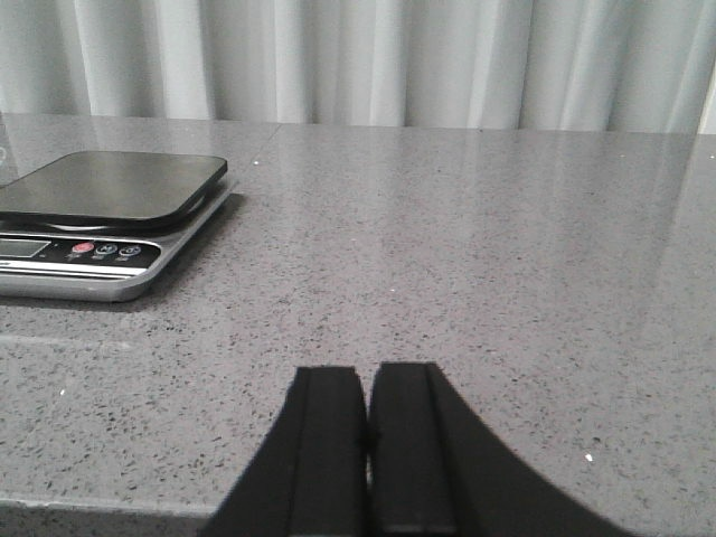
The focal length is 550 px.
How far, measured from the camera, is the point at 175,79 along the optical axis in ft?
2.490

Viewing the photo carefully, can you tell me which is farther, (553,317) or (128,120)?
(128,120)

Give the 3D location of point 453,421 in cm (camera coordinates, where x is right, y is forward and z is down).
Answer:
(1.5, 8.5, 2.6)

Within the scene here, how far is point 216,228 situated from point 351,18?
43.1 centimetres

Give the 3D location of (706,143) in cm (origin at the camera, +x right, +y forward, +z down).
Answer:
(44.1, 69.6, -14.0)

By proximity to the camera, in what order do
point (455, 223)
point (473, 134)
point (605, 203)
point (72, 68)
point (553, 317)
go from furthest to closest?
point (72, 68) → point (473, 134) → point (605, 203) → point (455, 223) → point (553, 317)

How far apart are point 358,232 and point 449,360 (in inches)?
6.63

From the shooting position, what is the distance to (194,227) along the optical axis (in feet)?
1.209

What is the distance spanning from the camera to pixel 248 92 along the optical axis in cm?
77.6

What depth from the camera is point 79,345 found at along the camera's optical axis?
28.1 centimetres

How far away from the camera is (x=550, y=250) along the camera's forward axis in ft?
1.305

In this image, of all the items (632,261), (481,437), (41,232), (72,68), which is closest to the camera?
(481,437)

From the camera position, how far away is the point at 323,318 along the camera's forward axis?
1.010 ft

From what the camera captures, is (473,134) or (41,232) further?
(473,134)

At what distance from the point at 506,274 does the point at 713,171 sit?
36.9 centimetres

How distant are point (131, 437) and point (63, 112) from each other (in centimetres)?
74.4

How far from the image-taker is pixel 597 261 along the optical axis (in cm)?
38.2

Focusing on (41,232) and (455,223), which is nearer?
(41,232)

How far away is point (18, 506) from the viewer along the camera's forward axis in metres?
0.197

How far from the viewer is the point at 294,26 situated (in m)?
0.716

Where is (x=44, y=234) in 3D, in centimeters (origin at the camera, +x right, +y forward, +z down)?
(-19.5, 35.0, -1.3)

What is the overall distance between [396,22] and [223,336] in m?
0.553

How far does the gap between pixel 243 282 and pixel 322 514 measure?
282mm
